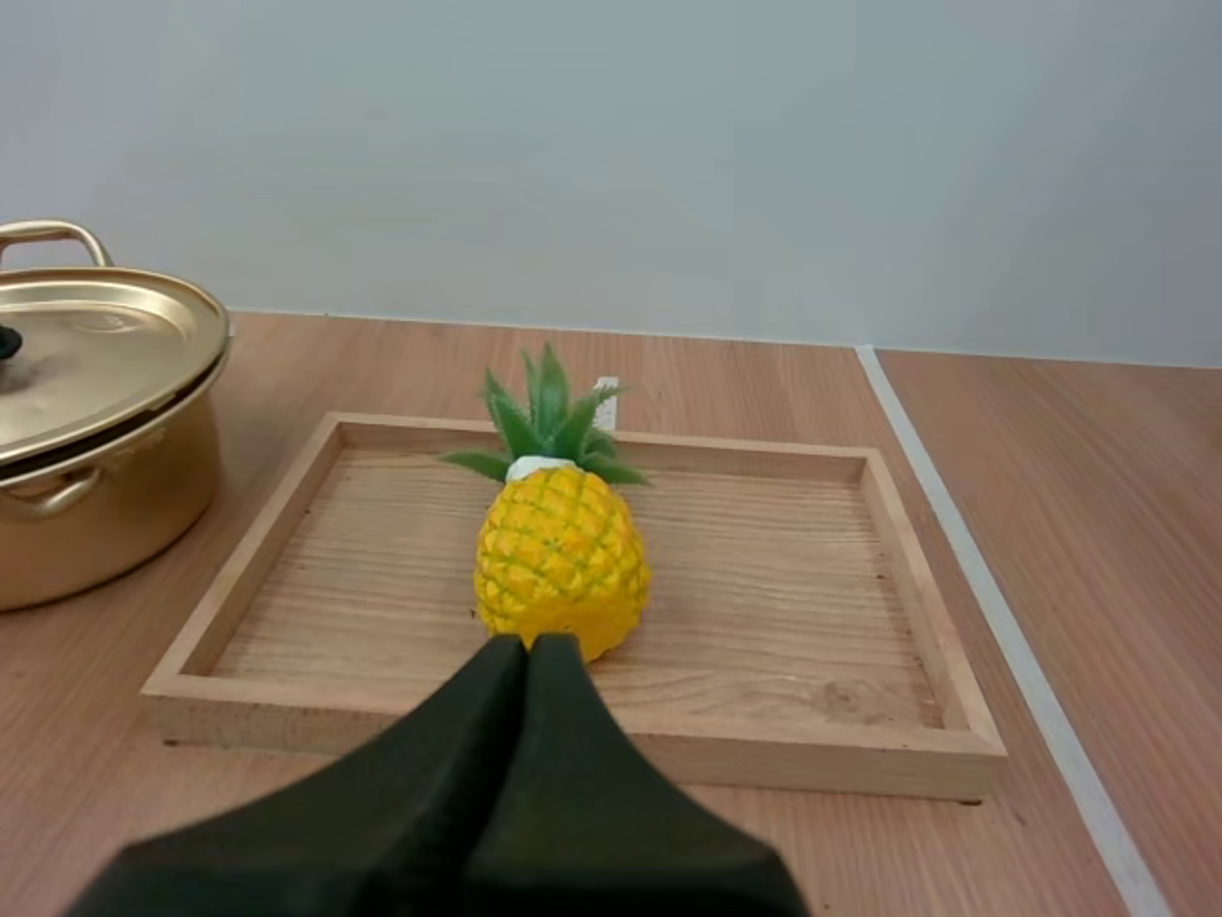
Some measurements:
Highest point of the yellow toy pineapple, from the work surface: 3 inches
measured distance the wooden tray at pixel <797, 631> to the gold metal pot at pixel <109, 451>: 10 inches
